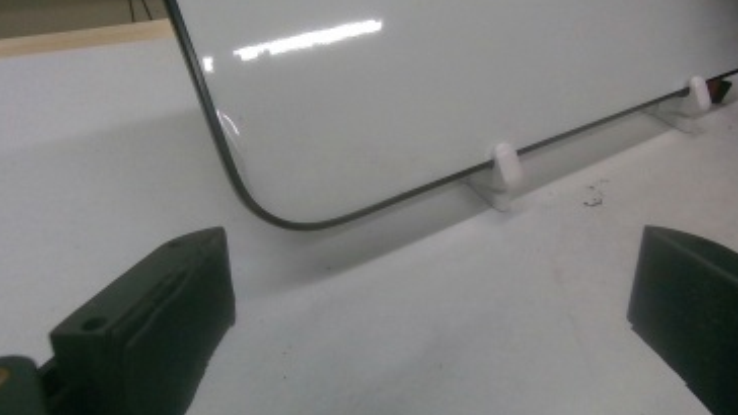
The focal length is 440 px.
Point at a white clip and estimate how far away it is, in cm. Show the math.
Location: (495, 181)
Endpoints: (484, 200), (518, 159)
Apparent size = √((518 − 484)² + (200 − 159)²) = 53 px
Real size ≈ 2.8 cm
Depth = focal length × real size ÷ apparent size = 440 × 2.8 ÷ 53 = 23.2 cm
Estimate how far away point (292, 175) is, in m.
0.174
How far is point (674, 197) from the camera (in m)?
0.247
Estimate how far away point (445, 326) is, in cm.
18.0
